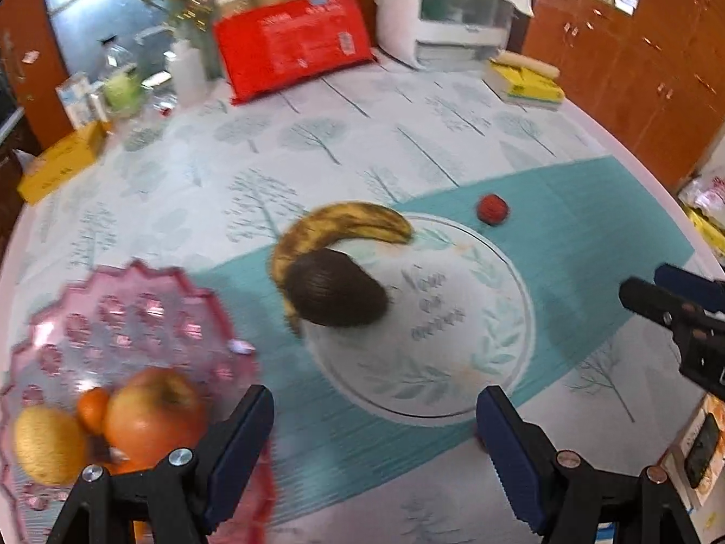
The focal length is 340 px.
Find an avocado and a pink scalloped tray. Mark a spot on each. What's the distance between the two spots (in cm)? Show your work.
Avocado: at (325, 285), depth ≈ 23.1 cm
Pink scalloped tray: at (127, 320), depth ≈ 21.9 cm
Difference across the image ≈ 16.9 cm
Depth difference = 23.1 - 21.9 = 1.2 cm
Distance = sqrt(difference across the image^2 + depth difference^2) = sqrt(16.9^2 + 1.2^2) = 16.9 cm
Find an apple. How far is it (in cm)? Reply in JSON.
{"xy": [157, 415], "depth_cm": 15.3}
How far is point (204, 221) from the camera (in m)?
0.32
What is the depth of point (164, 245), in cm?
30.3
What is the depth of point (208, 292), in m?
0.20
